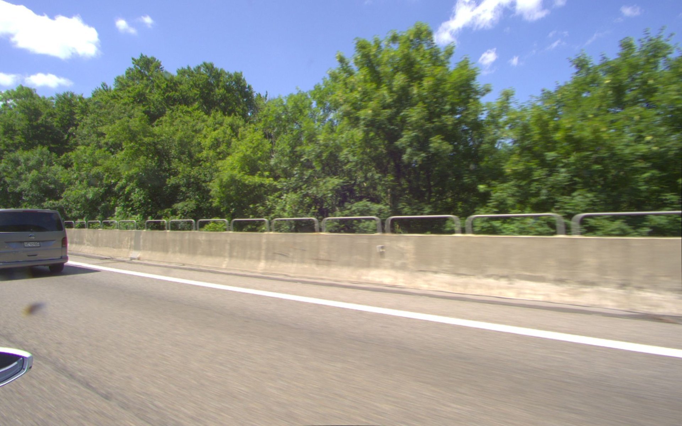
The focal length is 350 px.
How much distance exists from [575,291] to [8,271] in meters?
15.6

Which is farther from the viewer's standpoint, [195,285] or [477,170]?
[477,170]

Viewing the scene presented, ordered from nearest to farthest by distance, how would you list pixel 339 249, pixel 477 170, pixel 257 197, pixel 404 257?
1. pixel 404 257
2. pixel 339 249
3. pixel 477 170
4. pixel 257 197

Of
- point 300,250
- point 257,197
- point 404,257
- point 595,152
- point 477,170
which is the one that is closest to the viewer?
point 404,257

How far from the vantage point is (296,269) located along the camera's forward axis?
955 centimetres

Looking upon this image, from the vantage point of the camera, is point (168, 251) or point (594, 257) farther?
point (168, 251)

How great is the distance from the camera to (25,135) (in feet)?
146

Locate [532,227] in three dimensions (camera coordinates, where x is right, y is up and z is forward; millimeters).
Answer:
(5594, -220, 10222)

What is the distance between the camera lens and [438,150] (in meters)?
12.0

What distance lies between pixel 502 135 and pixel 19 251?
1496 centimetres

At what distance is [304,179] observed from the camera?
724 inches

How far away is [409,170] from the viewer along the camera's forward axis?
51.2ft

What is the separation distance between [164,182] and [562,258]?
86.8 feet

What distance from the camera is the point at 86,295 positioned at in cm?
723

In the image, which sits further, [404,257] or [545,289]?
[404,257]

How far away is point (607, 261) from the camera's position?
597 cm

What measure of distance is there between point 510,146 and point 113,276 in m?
15.5

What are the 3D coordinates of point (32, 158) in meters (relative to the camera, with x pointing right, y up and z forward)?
(-36.54, 6.97, 41.25)

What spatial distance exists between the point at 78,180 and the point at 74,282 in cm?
2949

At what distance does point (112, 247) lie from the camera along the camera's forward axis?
16.1 meters

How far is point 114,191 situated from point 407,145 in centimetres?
3313

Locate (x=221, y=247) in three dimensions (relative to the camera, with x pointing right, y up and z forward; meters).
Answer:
(-3.97, -0.88, 11.53)

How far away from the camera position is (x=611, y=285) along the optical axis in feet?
19.4
